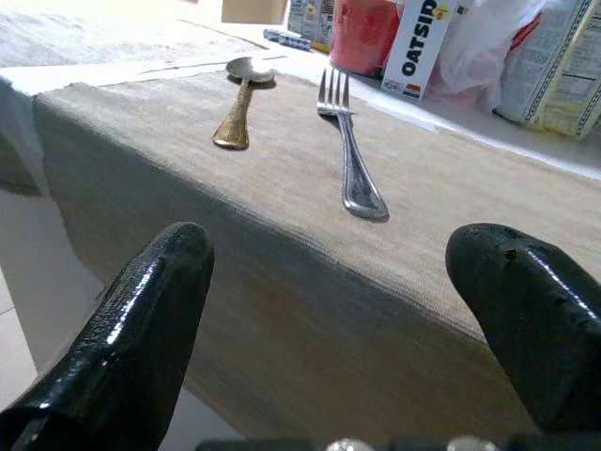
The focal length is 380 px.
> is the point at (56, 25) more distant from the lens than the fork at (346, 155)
yes
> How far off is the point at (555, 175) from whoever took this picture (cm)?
~27.4 centimeters
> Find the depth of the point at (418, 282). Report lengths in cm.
~13.3 centimeters
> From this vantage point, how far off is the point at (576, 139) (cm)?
~38.4 centimeters
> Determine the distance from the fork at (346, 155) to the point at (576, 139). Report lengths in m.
~0.310 meters
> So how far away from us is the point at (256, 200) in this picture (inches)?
~6.3 inches
